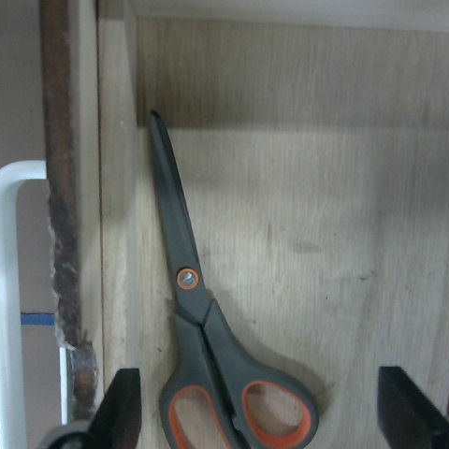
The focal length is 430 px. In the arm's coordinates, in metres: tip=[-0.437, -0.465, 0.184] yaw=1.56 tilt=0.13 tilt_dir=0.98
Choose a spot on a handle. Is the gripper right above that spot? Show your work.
Handle: pixel (242, 373)
Spot straight below the gripper: (233, 315)
Error right in the image ≈ 0.004 m
Error up in the image ≈ -0.029 m
Image right, in the arm's axes = (cos(yaw), sin(yaw)) = (cos(1.56), sin(1.56)) = (0.011, 1.000)
Image up, in the arm's axes = (-sin(yaw), cos(yaw)) = (-1.000, 0.011)
Move = error right * image right + error up * image up = 0.004 * (0.011, 1.000) + (-0.029) * (-1.000, 0.011) = (0.029, 0.004) m
Goal = tip + move = (-0.437, -0.465) + (0.029, 0.004) = (-0.408, -0.461) m
Distance to move = sqrt(0.029^2 + 0.004^2) = 0.029 m
Lined up (within 0.02 m)? 0.029 >= 0.02, so no
